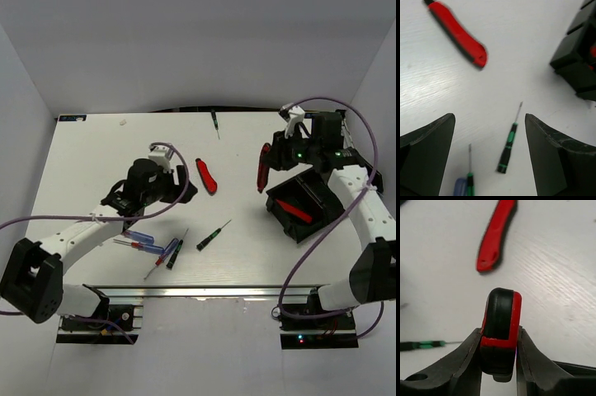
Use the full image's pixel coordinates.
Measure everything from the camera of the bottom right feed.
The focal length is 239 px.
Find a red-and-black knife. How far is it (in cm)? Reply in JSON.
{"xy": [501, 318], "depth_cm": 11.3}
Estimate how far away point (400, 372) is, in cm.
40.5
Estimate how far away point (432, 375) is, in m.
0.076
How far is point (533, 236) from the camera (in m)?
0.380
